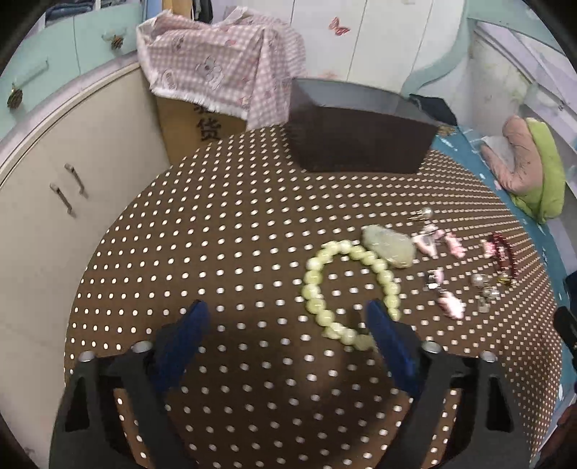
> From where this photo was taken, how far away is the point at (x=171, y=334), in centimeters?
Roughly 7.5 cm.
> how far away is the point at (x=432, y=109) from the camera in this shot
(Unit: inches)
Roughly 37.8 in.
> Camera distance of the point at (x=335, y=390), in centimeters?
Roughly 10.1 cm.
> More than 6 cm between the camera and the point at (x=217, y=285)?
Yes.
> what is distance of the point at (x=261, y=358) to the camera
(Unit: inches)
Roughly 4.3 in.
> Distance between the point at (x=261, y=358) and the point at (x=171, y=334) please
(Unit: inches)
Roughly 2.1 in.
